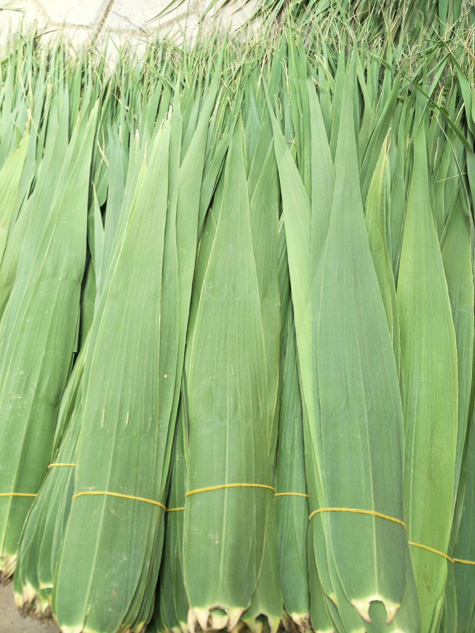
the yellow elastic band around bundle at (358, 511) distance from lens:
19.1 inches
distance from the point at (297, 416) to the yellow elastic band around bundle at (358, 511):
5.1 inches
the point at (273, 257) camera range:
24.9 inches
